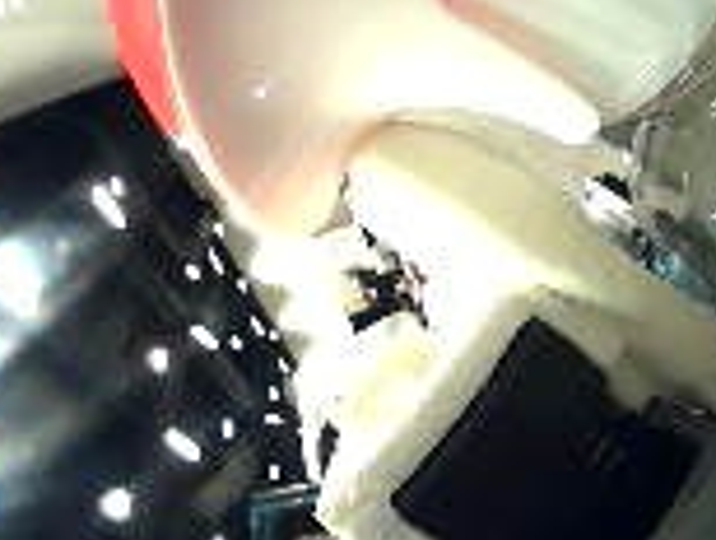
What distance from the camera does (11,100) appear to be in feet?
6.63

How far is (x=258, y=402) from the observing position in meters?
5.57

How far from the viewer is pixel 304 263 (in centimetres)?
623.2

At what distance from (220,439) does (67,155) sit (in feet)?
13.84

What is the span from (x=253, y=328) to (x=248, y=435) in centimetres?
190.5

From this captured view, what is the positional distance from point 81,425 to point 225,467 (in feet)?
7.54

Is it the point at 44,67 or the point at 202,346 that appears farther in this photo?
the point at 202,346

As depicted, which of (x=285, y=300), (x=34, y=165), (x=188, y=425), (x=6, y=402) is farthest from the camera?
(x=285, y=300)

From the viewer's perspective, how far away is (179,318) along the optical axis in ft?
14.33

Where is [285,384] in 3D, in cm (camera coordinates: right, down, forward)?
(-138.5, 226.8, 672.3)

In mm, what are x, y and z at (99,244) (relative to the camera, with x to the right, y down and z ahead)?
(-2912, -310, 3376)

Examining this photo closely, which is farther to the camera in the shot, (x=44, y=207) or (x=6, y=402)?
(x=44, y=207)

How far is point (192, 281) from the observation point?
4.91 meters

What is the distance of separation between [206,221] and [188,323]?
6.468 ft

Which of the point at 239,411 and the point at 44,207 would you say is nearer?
the point at 44,207

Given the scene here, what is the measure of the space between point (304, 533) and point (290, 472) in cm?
112.2

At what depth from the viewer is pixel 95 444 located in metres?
2.61

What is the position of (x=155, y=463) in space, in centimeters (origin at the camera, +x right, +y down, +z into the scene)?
(-219.4, 218.7, 322.9)

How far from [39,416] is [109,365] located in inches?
38.24

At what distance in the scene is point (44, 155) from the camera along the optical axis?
2823mm

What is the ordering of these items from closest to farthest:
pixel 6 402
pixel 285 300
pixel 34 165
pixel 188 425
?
1. pixel 6 402
2. pixel 34 165
3. pixel 188 425
4. pixel 285 300

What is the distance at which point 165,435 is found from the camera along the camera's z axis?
340.3cm

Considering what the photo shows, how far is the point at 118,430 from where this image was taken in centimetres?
291.9
